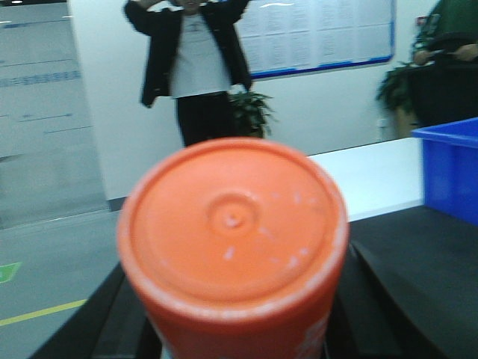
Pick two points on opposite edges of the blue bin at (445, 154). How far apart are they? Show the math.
True size ~ 20.5 cm
Edge pixels: (445, 123), (445, 212)
Size in the image = 212 - 123 = 89 px
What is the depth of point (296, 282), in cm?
6.7
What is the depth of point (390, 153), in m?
1.25
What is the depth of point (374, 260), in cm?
9.2
